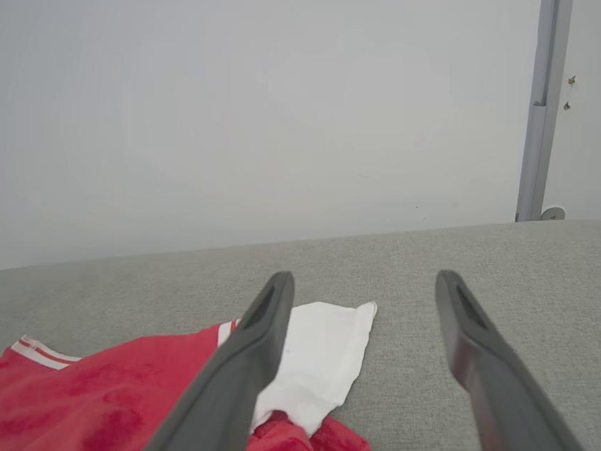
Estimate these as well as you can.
**How far does the pale wall located at (x=222, y=93) sit from the grey vertical post located at (x=541, y=93) in centimeters?**
49.6cm

**Tell me which of the surface at (x=272, y=437) and the pale wall located at (x=222, y=93) sits nearer to the lens.**
the surface at (x=272, y=437)

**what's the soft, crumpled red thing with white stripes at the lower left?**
it's a piece of fabric, maybe a garment.

**is the grey vertical post located at (x=541, y=93) more distant from the lens than the surface at (x=371, y=442)**
yes

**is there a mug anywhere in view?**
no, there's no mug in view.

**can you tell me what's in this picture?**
two dark gripper fingers are reaching over a grey surface with some red and white fabric on it, in front of a plain pale wall.

